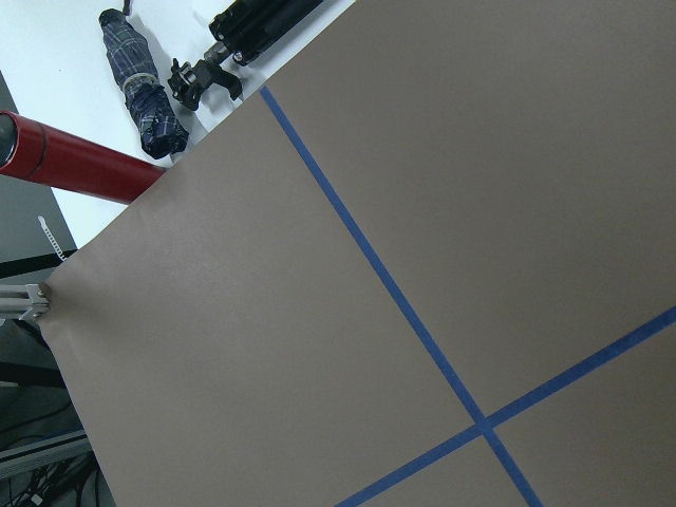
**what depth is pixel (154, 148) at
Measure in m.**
0.655m

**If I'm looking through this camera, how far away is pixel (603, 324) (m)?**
0.393m

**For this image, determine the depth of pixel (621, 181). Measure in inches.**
15.6in

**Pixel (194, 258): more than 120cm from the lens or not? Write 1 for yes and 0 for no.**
0

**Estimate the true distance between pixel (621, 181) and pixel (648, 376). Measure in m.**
0.155m

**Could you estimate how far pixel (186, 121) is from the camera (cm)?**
68.5cm

